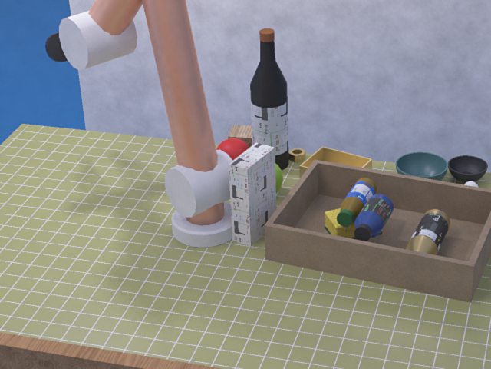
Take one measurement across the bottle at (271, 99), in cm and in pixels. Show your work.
True size ≈ 7.3 cm
Edges: (251, 100), (287, 99)
Apparent size = √((287 - 251)² + (100 - 99)²) = 36 px
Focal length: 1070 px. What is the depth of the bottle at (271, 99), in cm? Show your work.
Distance from the camera = focal length × true size / apparent size = 1070 × 7.3 / 36 = 217.0 cm
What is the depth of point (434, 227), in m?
1.940
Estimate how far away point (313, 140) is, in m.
2.684
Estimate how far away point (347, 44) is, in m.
2.528
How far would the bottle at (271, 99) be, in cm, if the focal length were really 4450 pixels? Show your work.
Distance from the camera = focal length × true size / apparent size = 4450 × 7.3 / 36 = 902.4 cm
